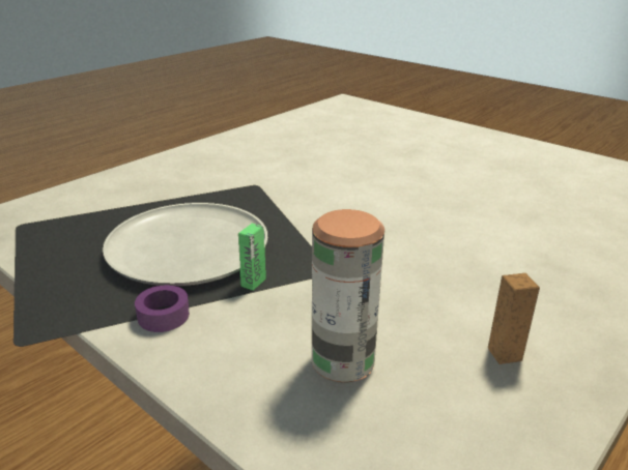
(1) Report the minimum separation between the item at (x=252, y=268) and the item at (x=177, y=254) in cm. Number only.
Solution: 0.6
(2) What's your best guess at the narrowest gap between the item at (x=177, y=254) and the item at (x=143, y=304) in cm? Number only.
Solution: 1.1
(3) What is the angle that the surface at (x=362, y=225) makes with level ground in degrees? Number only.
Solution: 0
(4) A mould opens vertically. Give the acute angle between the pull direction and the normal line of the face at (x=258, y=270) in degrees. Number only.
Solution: 90
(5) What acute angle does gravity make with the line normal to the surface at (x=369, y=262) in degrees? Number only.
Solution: 90
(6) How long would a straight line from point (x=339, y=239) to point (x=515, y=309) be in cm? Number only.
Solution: 16.3
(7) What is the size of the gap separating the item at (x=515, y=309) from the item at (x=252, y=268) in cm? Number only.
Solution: 22.6
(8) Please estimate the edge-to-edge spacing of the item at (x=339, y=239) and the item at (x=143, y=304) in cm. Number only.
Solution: 12.6
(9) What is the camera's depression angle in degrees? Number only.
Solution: 29
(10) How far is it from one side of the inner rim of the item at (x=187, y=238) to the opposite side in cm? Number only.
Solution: 17.4
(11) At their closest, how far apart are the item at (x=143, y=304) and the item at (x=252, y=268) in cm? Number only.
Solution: 6.0
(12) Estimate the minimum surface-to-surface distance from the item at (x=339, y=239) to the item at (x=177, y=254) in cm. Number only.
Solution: 13.3
